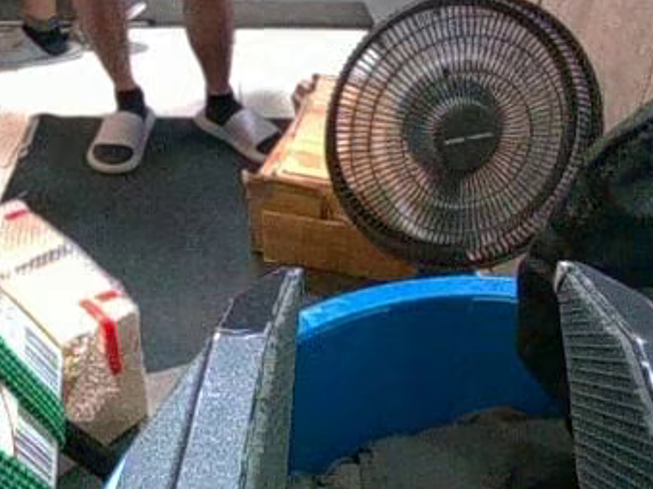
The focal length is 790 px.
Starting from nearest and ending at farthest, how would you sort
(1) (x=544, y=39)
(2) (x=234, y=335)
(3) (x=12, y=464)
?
1. (2) (x=234, y=335)
2. (3) (x=12, y=464)
3. (1) (x=544, y=39)

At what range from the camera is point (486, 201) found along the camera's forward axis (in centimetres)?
94.2

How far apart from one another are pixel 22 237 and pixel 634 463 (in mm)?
1067

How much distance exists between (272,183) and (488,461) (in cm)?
90.3

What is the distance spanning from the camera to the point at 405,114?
90.1 cm

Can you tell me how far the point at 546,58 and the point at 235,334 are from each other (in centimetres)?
88.2

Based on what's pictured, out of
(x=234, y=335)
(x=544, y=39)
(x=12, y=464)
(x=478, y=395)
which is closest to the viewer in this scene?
(x=234, y=335)

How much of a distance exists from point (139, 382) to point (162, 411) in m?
0.970

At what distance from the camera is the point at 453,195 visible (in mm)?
931

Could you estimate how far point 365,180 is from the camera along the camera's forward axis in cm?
90.7

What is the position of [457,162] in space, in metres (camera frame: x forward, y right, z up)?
(0.917, 0.155, 0.096)

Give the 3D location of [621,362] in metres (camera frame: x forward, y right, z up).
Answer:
(0.086, 0.032, -0.013)

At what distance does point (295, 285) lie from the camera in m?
0.104

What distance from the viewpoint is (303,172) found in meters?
1.209

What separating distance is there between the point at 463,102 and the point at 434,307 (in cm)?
57.5

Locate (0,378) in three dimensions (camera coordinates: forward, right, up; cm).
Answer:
(32.6, -13.2, -5.4)

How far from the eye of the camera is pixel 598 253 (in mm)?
271

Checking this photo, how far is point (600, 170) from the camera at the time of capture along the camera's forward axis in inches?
10.36

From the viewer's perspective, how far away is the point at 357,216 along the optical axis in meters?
0.906

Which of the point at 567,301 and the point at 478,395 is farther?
the point at 478,395

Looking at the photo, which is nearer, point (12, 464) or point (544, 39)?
point (12, 464)

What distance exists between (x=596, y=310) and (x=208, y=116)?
1.518 m
